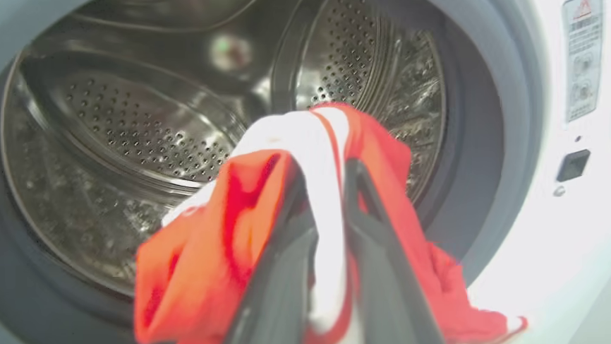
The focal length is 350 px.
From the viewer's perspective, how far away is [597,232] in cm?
25.5

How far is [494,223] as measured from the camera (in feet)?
0.811

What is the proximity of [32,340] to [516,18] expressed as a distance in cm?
30.8

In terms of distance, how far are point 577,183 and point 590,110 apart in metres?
0.060

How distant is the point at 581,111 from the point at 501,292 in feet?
0.562

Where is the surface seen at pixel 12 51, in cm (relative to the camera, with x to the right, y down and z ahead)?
(-10.2, -4.2, 12.5)

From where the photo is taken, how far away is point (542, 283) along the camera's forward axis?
28.6cm

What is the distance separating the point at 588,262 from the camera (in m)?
0.275

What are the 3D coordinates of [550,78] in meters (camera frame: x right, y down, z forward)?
(0.134, -0.051, 0.174)

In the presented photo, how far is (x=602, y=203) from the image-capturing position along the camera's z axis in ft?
0.778

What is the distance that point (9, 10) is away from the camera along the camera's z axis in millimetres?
118

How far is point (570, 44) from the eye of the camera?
0.528 feet

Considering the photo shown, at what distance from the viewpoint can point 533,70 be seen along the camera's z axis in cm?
17.0

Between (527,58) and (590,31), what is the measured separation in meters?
0.035

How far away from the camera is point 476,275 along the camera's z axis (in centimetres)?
27.2

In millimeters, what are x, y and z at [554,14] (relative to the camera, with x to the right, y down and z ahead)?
(120, -76, 150)
